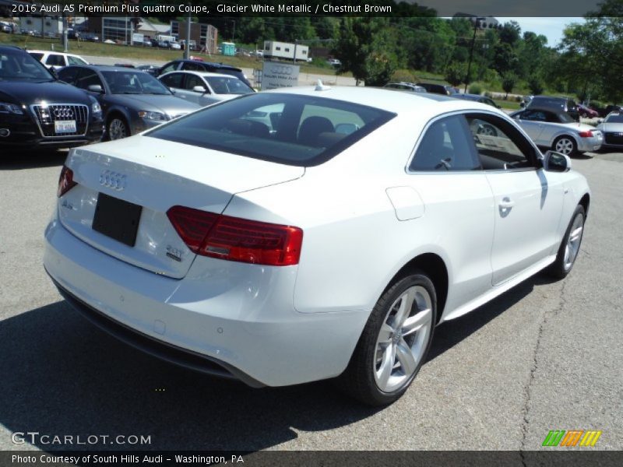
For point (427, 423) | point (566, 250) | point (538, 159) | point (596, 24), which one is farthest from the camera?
point (596, 24)

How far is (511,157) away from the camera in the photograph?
468cm

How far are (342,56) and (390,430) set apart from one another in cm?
4655

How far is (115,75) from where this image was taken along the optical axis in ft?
37.8

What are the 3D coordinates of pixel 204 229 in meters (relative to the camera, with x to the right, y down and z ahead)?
(-0.45, -0.02, 2.53)

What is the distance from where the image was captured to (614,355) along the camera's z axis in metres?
4.18

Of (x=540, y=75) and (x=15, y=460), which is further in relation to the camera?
(x=540, y=75)

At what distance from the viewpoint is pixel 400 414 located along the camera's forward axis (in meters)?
3.21

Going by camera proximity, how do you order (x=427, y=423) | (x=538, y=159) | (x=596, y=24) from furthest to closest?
(x=596, y=24) → (x=538, y=159) → (x=427, y=423)

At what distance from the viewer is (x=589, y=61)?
169 ft

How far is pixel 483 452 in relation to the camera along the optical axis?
2.93 metres

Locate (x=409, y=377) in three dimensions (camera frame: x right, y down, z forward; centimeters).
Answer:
(55, 81, 335)

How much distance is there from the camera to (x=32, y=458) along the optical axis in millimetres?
2580

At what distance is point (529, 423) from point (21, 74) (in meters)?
9.05

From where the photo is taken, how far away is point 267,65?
22906 mm

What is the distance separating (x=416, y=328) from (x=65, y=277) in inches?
73.9

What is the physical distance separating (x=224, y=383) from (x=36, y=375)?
3.26 ft

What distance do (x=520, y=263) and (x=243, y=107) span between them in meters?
2.30

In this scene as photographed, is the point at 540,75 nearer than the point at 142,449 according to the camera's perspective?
No

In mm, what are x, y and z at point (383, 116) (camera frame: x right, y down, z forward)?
(407, -663, 3396)

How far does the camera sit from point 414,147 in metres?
3.33

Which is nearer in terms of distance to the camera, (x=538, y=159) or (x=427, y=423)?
(x=427, y=423)

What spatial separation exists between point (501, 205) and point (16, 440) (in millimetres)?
3047
